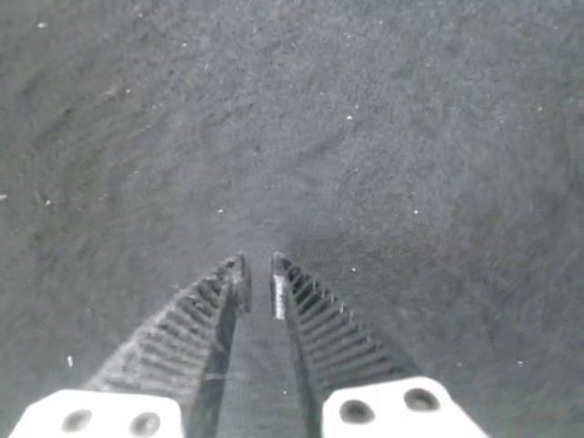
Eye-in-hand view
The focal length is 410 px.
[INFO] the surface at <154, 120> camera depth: 13.6 cm
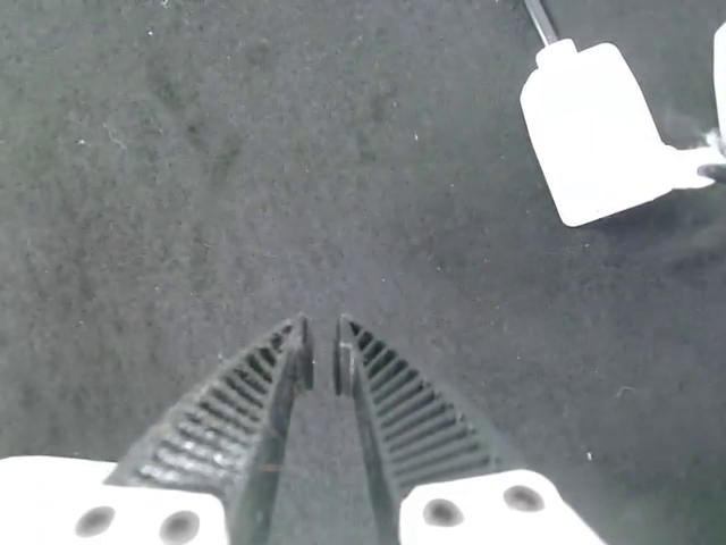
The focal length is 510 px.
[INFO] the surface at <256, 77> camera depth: 18.3 cm
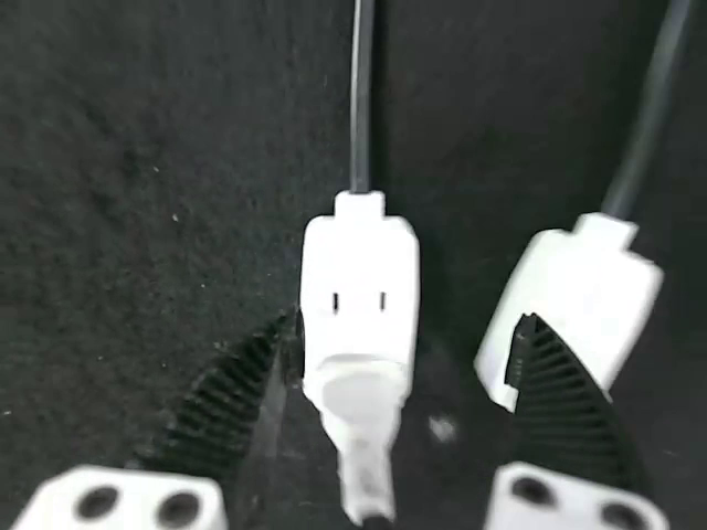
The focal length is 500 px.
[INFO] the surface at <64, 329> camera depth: 14.3 cm
